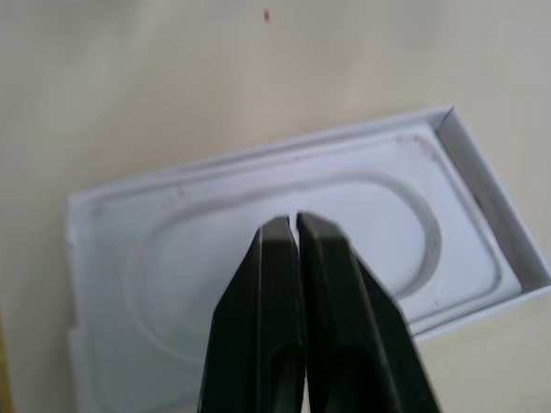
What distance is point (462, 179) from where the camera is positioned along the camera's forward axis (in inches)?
6.95

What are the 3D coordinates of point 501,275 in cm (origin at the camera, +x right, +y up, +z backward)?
(9.3, -2.8, -15.5)

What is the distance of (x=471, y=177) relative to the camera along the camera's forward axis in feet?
0.576

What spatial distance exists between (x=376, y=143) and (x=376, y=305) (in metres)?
0.125

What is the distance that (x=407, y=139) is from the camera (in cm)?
18.1

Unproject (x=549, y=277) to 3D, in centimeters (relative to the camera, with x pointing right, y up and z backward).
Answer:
(11.2, -2.9, -15.4)

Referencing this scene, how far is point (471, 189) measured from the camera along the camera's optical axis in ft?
0.569

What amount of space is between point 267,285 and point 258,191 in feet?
0.305

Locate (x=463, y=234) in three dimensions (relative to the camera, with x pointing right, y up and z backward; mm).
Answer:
(80, -12, -161)

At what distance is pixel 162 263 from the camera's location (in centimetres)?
14.0

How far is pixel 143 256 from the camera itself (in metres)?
0.141

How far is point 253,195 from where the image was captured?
0.156 meters

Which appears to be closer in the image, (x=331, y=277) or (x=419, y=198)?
(x=331, y=277)

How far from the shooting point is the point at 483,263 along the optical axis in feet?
0.512

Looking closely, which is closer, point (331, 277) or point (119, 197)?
point (331, 277)

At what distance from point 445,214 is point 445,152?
0.120ft

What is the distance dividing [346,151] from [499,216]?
73 millimetres

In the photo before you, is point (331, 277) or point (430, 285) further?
point (430, 285)

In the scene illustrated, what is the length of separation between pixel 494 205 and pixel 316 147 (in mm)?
84

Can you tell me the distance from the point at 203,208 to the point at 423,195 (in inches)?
3.78

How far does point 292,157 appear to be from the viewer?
0.166 metres
